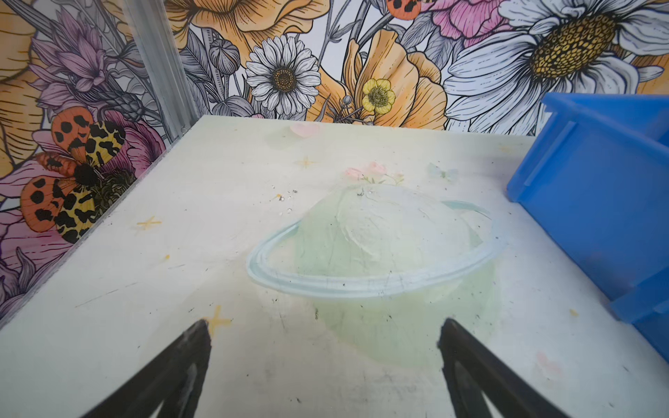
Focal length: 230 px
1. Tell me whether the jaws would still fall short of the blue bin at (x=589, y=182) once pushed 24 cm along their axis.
No.
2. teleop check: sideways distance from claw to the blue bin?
Right 24.3 cm.
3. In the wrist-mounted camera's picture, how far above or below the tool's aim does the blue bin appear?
Up 0.7 cm.
